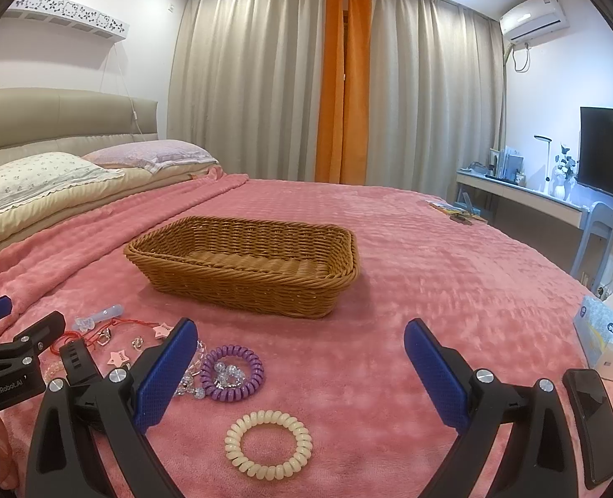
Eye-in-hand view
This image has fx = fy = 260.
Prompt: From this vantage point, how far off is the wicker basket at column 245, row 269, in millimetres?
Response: 241 mm

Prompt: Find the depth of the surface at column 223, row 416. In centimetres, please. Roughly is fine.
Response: 15 cm

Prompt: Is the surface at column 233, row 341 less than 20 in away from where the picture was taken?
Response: yes

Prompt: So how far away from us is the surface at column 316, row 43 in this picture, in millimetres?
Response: 1613 mm

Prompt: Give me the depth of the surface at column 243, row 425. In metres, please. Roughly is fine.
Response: 0.14 m

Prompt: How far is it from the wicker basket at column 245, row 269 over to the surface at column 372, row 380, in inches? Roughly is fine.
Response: 6 in

